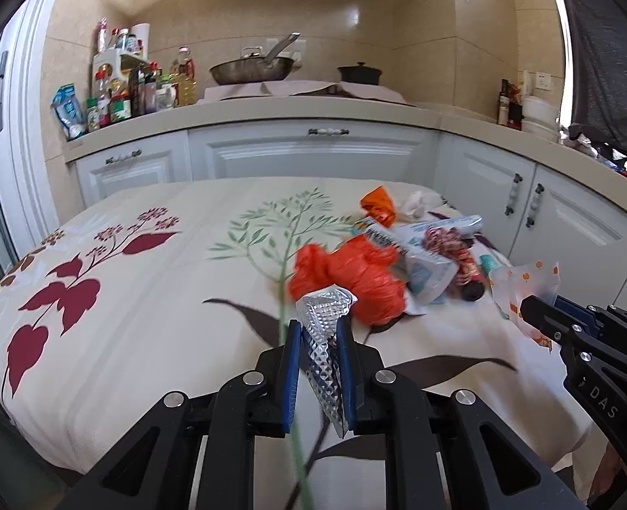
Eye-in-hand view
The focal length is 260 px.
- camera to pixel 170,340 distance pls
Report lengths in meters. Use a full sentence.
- The range from the camera to pixel 170,340 is 0.163m.
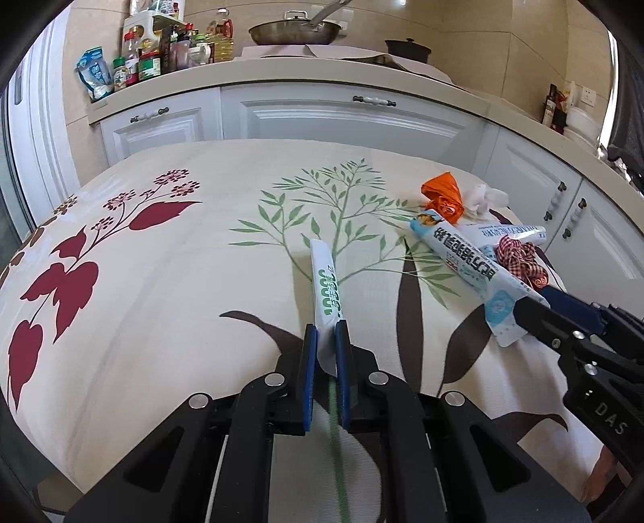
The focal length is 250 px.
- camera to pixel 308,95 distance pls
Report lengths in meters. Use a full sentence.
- The range from the camera to pixel 308,95 is 0.506m.
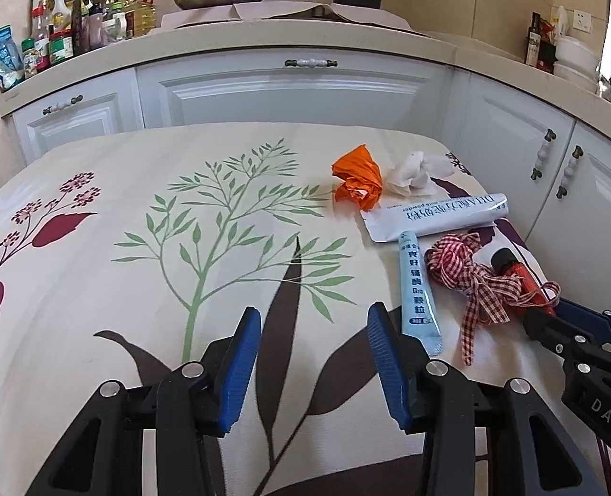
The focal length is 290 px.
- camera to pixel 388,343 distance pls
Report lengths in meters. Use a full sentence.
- The range from the camera to pixel 388,343 is 0.094m.
